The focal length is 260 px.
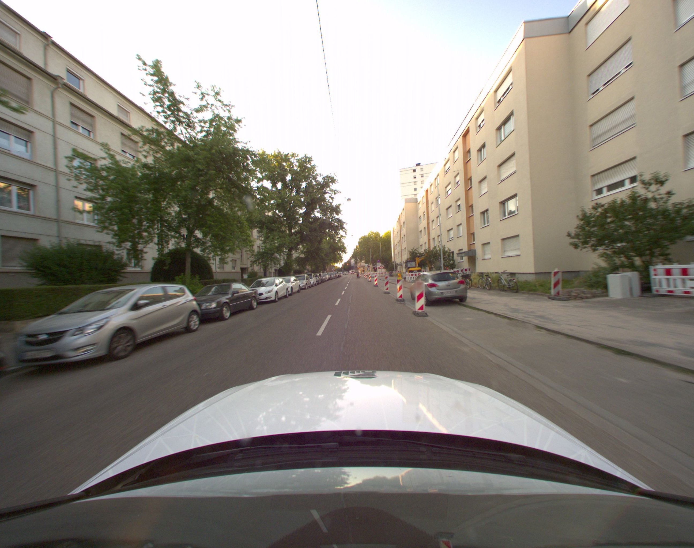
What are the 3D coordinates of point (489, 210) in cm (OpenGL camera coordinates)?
(1135, 504, -2142)

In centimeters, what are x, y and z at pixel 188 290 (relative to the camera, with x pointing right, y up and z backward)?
(-487, -55, -776)

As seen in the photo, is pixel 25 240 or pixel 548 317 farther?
pixel 25 240

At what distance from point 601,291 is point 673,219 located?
343 centimetres

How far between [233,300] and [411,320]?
680 centimetres

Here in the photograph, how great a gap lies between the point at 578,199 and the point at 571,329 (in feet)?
46.3

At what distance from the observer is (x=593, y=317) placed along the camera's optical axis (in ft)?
22.2

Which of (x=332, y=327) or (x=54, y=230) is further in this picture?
(x=54, y=230)

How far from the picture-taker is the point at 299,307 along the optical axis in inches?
460

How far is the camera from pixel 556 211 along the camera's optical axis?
15.7m

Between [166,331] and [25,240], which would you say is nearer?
[166,331]

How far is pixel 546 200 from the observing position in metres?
15.7

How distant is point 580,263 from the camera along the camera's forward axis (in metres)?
15.6

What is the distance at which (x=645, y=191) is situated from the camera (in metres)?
11.7

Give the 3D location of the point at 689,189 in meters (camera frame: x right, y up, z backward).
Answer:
(13.12, 3.18, -10.09)

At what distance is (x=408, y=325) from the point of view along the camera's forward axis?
24.2ft

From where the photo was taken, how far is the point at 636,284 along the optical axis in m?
9.50

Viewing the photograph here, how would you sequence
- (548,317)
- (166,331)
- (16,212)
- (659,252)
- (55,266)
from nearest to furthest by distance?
(166,331) → (548,317) → (659,252) → (55,266) → (16,212)

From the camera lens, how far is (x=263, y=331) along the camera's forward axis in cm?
686

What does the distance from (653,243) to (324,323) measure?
11888 millimetres

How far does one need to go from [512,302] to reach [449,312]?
9.67 feet

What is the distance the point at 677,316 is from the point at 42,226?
27.3 metres

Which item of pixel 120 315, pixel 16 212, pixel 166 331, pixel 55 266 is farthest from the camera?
pixel 16 212
